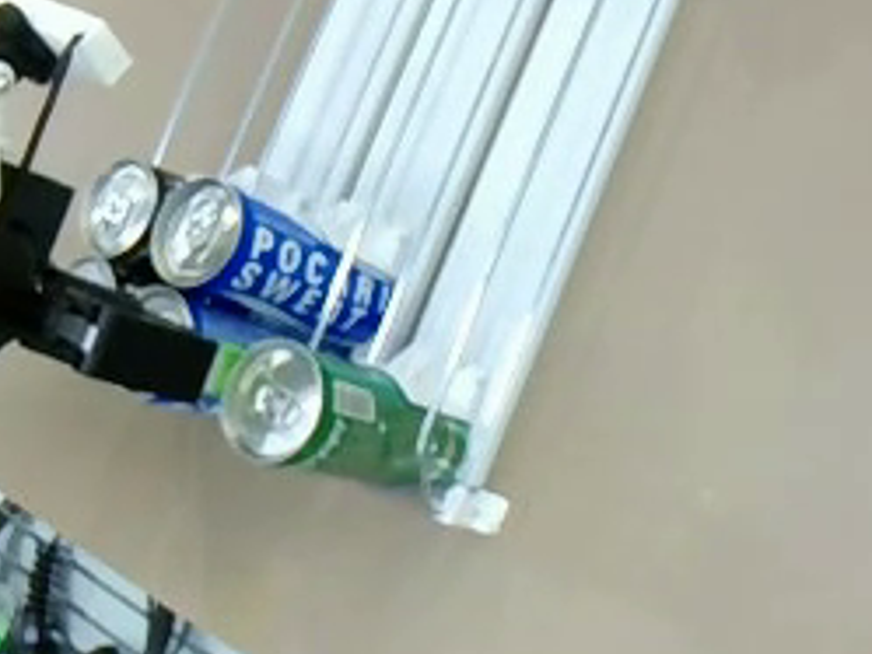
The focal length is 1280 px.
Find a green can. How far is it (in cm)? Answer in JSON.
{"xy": [306, 410], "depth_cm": 51.1}
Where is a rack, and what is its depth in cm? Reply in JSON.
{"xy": [439, 113], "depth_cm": 67.4}
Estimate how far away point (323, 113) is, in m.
0.710
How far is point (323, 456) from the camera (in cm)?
52.9
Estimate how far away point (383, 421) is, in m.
0.551
